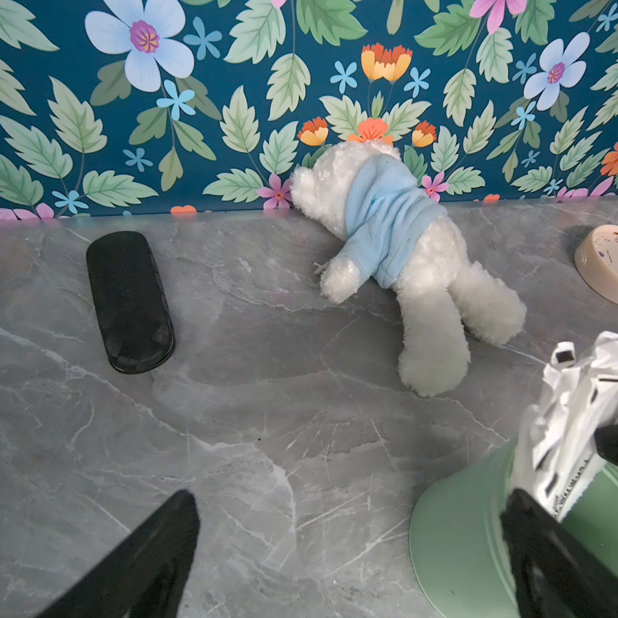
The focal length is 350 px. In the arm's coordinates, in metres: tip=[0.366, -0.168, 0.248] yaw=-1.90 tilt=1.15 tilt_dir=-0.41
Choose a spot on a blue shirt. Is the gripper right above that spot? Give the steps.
Blue shirt: at (392, 211)
Spot straight below the gripper: (304, 569)
Error right in the picture ≈ 0.059 m
Error up in the picture ≈ 0.288 m
Picture right, in the arm's axes = (cos(yaw), sin(yaw)) = (cos(-1.90), sin(-1.90)) = (-0.323, -0.946)
Picture up, in the arm's axes = (-sin(yaw), cos(yaw)) = (0.946, -0.323)
Move = error right × picture right + error up × picture up = 0.059 × (-0.323, -0.946) + 0.288 × (0.946, -0.323) = (0.253, -0.149) m
New position = tip + move = (0.366, -0.168) + (0.253, -0.149) = (0.619, -0.317) m
Distance to move = √(0.253² + (-0.149)²) = 0.294 m
Lined up (within 0.02 m)? 0.294 ≥ 0.02, so no
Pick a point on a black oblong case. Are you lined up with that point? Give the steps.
Black oblong case: at (124, 277)
Spot straight below the gripper: (304, 569)
Error right in the picture ≈ -0.206 m
Error up in the picture ≈ 0.226 m
Picture right, in the arm's axes = (cos(yaw), sin(yaw)) = (cos(-1.90), sin(-1.90)) = (-0.323, -0.946)
Picture up, in the arm's axes = (-sin(yaw), cos(yaw)) = (0.946, -0.323)
Move = error right × picture right + error up × picture up = -0.206 × (-0.323, -0.946) + 0.226 × (0.946, -0.323) = (0.280, 0.122) m
New position = tip + move = (0.366, -0.168) + (0.280, 0.122) = (0.646, -0.046) m
Distance to move = √(0.280² + 0.122²) = 0.305 m
Lined up (within 0.02 m)? 0.305 ≥ 0.02, so no
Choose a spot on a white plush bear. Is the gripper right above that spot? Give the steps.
White plush bear: at (361, 194)
Spot straight below the gripper: (304, 569)
Error right in the picture ≈ 0.027 m
Error up in the picture ≈ 0.311 m
Picture right, in the arm's axes = (cos(yaw), sin(yaw)) = (cos(-1.90), sin(-1.90)) = (-0.323, -0.946)
Picture up, in the arm's axes = (-sin(yaw), cos(yaw)) = (0.946, -0.323)
Move = error right × picture right + error up × picture up = 0.027 × (-0.323, -0.946) + 0.311 × (0.946, -0.323) = (0.285, -0.126) m
New position = tip + move = (0.366, -0.168) + (0.285, -0.126) = (0.651, -0.294) m
Distance to move = √(0.285² + (-0.126)²) = 0.312 m
Lined up (within 0.02 m)? 0.312 ≥ 0.02, so no
